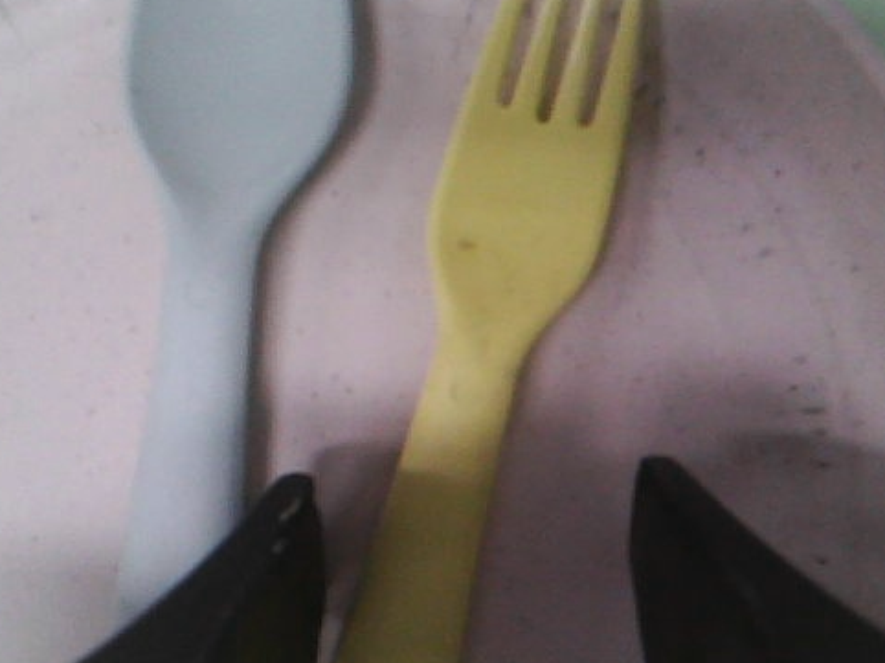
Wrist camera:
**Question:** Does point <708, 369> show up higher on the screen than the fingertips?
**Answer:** Yes.

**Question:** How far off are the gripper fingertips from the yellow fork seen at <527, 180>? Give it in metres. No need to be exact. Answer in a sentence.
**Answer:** The yellow fork seen at <527, 180> sits 0.05 m from the gripper's fingertips.

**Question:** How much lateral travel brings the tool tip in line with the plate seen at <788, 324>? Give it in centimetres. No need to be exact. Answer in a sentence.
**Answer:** The side-to-side move that centers the gripper on the plate seen at <788, 324> is 4 cm right.

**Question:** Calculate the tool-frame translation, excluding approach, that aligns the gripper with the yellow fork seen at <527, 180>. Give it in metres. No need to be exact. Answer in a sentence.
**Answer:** The sideways and vertical offset from the gripper's axis to the yellow fork seen at <527, 180> is 0.01 m right and 0.04 m up.

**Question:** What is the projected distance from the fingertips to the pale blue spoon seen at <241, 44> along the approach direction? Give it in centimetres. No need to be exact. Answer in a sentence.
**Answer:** The along-axis distance from the fingertips to the pale blue spoon seen at <241, 44> works out to 4 cm.

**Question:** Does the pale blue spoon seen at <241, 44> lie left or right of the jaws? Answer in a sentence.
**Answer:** To line up with the pale blue spoon seen at <241, 44>, the gripper must shift left.

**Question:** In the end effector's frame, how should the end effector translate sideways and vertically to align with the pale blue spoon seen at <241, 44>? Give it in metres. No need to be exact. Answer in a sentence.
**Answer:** The alignment correction needed for the pale blue spoon seen at <241, 44> in gripper coordinates is 0.04 m left and 0.06 m up.

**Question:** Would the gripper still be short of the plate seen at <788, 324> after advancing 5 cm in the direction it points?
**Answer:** No

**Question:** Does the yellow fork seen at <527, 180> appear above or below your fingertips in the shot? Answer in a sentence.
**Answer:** The yellow fork seen at <527, 180> appears above the fingertips in the shot.

